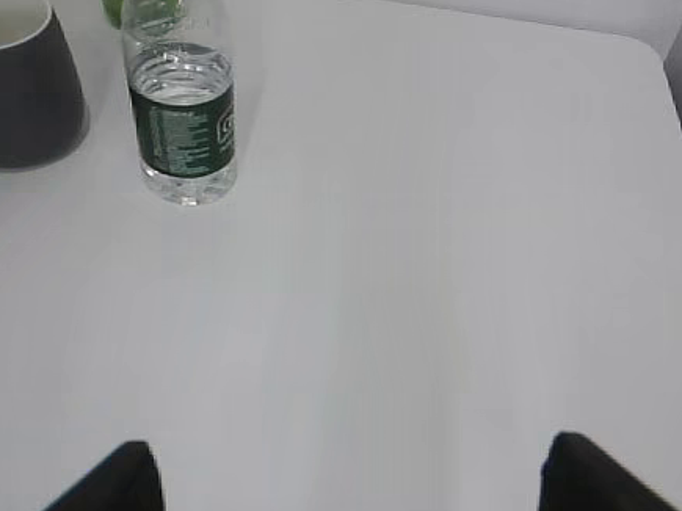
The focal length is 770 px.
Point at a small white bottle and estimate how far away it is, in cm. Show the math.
Location: (176, 32)
Edge pixels: (132, 100), (232, 94)
Span in pixels = √((232 - 132)² + (100 - 94)²) = 100 px
Actual span ≈ 5.5 cm
Depth = focal length × actual span / span in pixels = 770 × 5.5 / 100 = 42.4 cm
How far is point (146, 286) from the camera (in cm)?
44.2
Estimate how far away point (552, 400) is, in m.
0.42
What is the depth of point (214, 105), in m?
0.43
